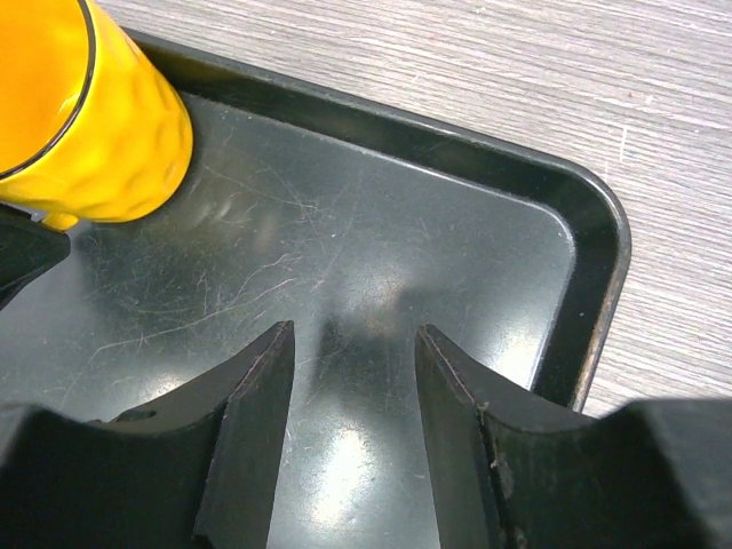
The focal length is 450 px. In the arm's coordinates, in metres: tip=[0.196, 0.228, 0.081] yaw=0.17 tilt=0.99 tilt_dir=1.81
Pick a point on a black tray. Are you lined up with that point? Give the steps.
Black tray: pixel (355, 217)
Where the gripper would land, going straight down: (371, 332)
Gap right in the picture ≈ -0.008 m
Gap up in the picture ≈ 0.057 m
Picture right, in the arm's axes = (cos(yaw), sin(yaw)) = (cos(0.17), sin(0.17)) = (0.986, 0.169)
Picture up, in the arm's axes = (-sin(yaw), cos(yaw)) = (-0.169, 0.986)
Move = gap right · picture right + gap up · picture up = -0.008 · (0.986, 0.169) + 0.057 · (-0.169, 0.986) = (-0.018, 0.055) m
New position = tip + move = (0.196, 0.228) + (-0.018, 0.055) = (0.178, 0.283) m
Distance to move = √((-0.018)² + 0.055²) = 0.058 m
Lined up (within 0.02 m)? 0.058 ≥ 0.02, so no
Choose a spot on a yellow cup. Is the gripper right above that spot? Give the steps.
Yellow cup: pixel (97, 136)
Where the gripper would land, going straight down: (371, 332)
Gap right in the picture ≈ -0.092 m
Gap up in the picture ≈ 0.071 m
Picture right, in the arm's axes = (cos(yaw), sin(yaw)) = (cos(0.17), sin(0.17)) = (0.986, 0.169)
Picture up, in the arm's axes = (-sin(yaw), cos(yaw)) = (-0.169, 0.986)
Move = gap right · picture right + gap up · picture up = -0.092 · (0.986, 0.169) + 0.071 · (-0.169, 0.986) = (-0.103, 0.054) m
New position = tip + move = (0.196, 0.228) + (-0.103, 0.054) = (0.093, 0.282) m
Distance to move = √((-0.103)² + 0.054²) = 0.116 m
Lined up (within 0.02 m)? 0.116 ≥ 0.02, so no
